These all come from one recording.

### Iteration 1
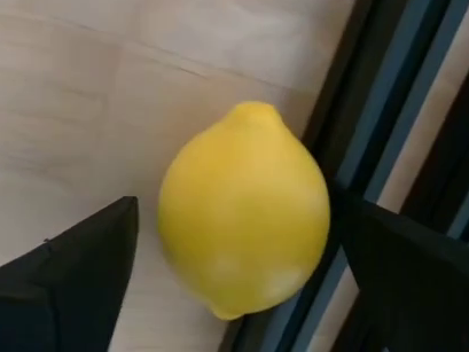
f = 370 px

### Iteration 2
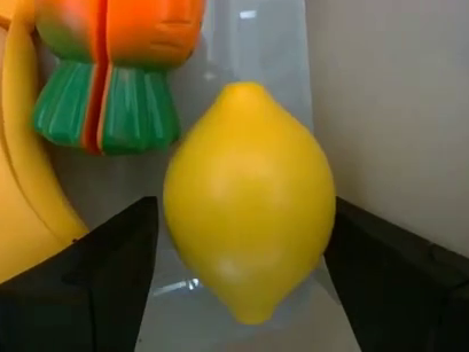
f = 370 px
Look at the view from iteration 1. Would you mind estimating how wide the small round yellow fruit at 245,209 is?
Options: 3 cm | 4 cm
4 cm
